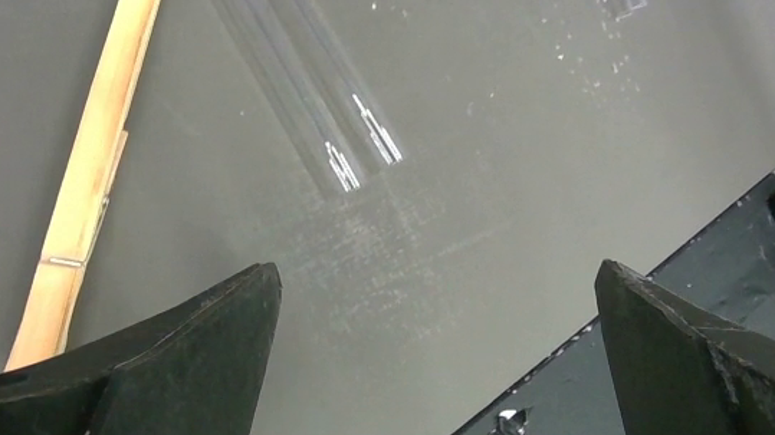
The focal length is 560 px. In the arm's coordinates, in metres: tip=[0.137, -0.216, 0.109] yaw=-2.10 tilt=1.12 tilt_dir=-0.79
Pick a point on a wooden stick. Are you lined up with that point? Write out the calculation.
Wooden stick: at (81, 204)
Where the gripper would land, going straight down: (325, 289)
Gap right in the picture: about -0.090 m
Gap up in the picture: about 0.025 m
Picture right, in the arm's axes = (cos(yaw), sin(yaw)) = (cos(-2.10), sin(-2.10)) = (-0.505, -0.863)
Picture up, in the arm's axes = (-sin(yaw), cos(yaw)) = (0.863, -0.505)
Move = gap right * picture right + gap up * picture up = -0.090 * (-0.505, -0.863) + 0.025 * (0.863, -0.505) = (0.067, 0.065) m
New position = tip + move = (0.137, -0.216) + (0.067, 0.065) = (0.204, -0.151) m
Distance to move = sqrt(0.067^2 + 0.065^2) = 0.093 m
Lined up (within 0.02 m)? 0.093 >= 0.02, so no
